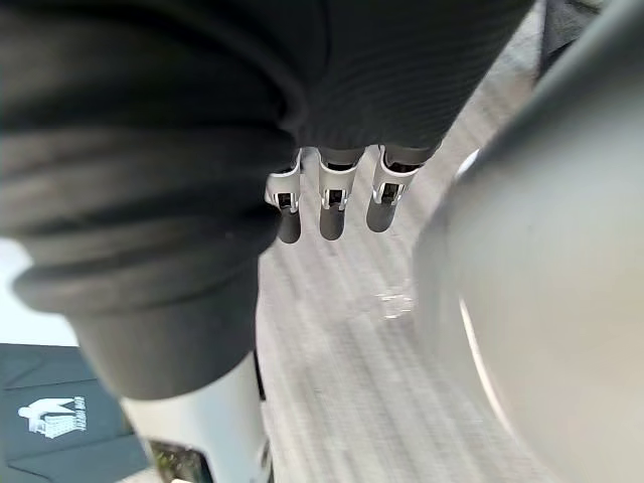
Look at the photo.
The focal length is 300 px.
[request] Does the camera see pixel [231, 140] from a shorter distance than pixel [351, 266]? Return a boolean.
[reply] true
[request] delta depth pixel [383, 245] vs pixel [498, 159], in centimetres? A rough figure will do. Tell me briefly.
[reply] About 52 cm further away.
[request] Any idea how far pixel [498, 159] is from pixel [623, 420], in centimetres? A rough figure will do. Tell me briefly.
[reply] Close to 12 cm.
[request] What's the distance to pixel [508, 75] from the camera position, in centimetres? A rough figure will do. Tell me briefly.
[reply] Close to 56 cm.
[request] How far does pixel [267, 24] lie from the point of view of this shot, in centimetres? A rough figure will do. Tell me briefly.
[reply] 4 cm from the camera.
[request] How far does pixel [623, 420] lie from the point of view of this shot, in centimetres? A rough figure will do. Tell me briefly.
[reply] Estimated at 12 cm.
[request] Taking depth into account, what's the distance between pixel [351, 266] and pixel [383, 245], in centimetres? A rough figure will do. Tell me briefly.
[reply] Roughly 8 cm.
